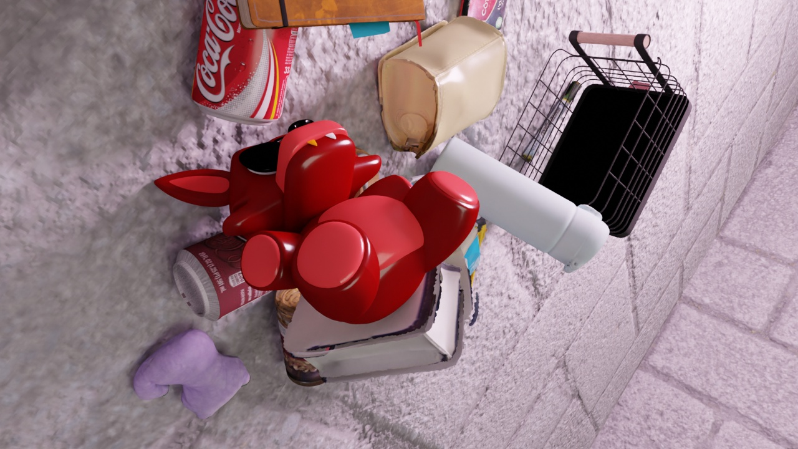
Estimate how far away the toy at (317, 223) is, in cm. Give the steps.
Edges: (155, 180), (413, 293)
Physical size across the line of sight ~ 20.7 cm
Apparent size = sqrt((413 - 155)**2 + (293 - 180)**2) = 282 px
Focal length ~ 570 px
Depth = focal length * physical size / apparent size = 570 * 20.7 / 282 = 41.8 cm
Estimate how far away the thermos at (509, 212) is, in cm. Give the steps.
Edges: (441, 151), (597, 251)
Physical size across the line of sight ~ 21.2 cm
Apparent size = sqrt((597 - 441)**2 + (251 - 151)**2) = 185 px
Depth = focal length * physical size / apparent size = 570 * 21.2 / 185 = 65.3 cm
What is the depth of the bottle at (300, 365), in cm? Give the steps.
Edges: (281, 290), (308, 386)
Physical size across the line of sight ~ 10.3 cm
Apparent size = sqrt((308 - 281)**2 + (386 - 290)**2) = 100 px
Depth = focal length * physical size / apparent size = 570 * 10.3 / 100 = 58.7 cm
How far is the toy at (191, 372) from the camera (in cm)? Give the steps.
Edges: (142, 399), (208, 335)
Physical size across the line of sight ~ 8.2 cm
Apparent size = sqrt((208 - 142)**2 + (399 - 335)**2) = 92 px
Depth = focal length * physical size / apparent size = 570 * 8.2 / 92 = 50.8 cm
